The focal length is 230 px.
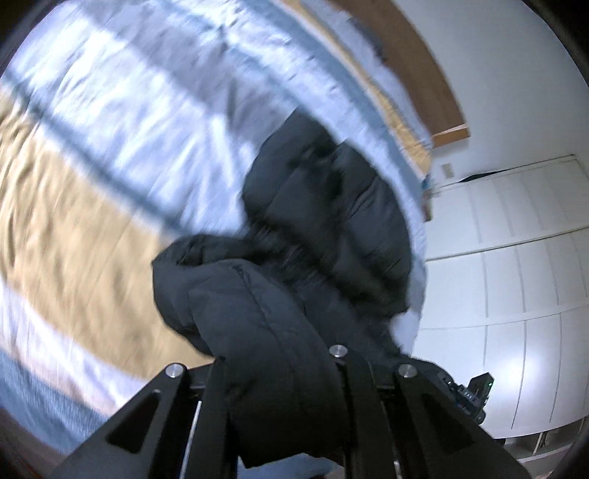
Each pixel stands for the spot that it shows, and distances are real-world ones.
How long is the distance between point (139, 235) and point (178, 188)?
0.084 metres

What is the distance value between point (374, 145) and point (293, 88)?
1.458 feet

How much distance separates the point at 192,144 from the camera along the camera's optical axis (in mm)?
292

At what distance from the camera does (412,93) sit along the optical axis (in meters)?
1.208

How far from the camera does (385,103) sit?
3.510 ft

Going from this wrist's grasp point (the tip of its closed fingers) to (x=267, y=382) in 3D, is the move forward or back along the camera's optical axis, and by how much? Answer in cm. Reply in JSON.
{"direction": "back", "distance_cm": 6.3}

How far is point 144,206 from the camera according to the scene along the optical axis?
238 millimetres

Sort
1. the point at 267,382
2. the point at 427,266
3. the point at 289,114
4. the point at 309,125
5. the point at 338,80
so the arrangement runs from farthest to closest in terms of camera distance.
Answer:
the point at 427,266, the point at 338,80, the point at 289,114, the point at 309,125, the point at 267,382

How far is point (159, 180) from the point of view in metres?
0.253

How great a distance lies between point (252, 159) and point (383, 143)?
0.793m

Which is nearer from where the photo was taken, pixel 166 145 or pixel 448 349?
pixel 166 145

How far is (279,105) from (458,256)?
5.583 ft

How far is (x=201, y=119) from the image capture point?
30.6cm

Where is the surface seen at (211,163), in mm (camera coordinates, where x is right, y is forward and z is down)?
(-122, 311, -130)

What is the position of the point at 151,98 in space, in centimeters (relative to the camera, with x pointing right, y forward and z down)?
(-22.0, 24.3, -23.4)

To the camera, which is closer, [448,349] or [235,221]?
[235,221]

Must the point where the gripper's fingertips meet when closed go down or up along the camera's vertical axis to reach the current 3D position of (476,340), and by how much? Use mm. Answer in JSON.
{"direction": "down", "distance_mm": 548}

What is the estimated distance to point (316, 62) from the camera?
640 mm

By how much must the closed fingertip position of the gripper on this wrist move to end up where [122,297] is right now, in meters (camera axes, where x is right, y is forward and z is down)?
(-0.196, 0.073, 0.021)

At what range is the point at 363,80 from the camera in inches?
37.48

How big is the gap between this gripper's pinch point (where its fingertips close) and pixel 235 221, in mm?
227

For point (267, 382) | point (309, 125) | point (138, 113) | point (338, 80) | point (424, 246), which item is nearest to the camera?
point (267, 382)

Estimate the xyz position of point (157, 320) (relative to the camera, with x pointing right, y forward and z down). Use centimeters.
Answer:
(-16.2, 23.0, 8.6)

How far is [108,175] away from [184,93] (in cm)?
19.5

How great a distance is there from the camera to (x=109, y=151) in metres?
0.202

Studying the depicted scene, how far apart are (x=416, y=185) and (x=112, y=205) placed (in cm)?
141.7
